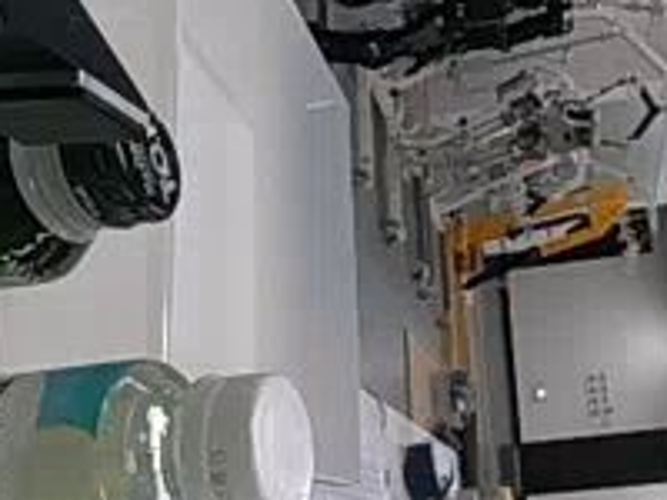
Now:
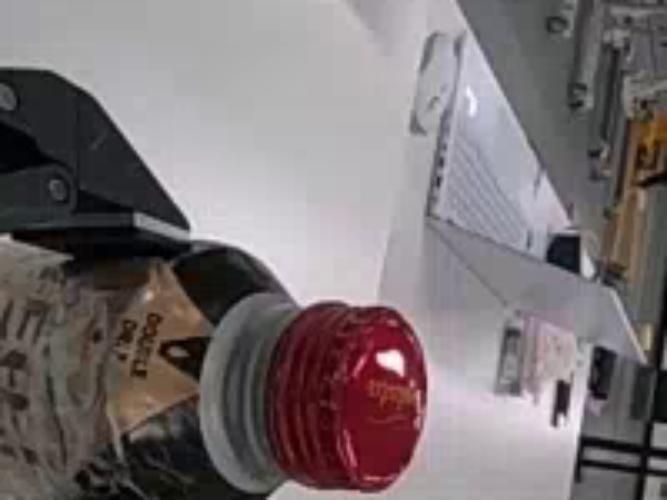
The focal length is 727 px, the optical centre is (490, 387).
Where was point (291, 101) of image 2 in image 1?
out of view
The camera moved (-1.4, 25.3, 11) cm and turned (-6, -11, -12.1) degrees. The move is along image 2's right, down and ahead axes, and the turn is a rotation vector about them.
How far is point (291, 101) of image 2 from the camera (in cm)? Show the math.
In image 1: out of view, so can't triangulate
Depth: about 39.5 cm
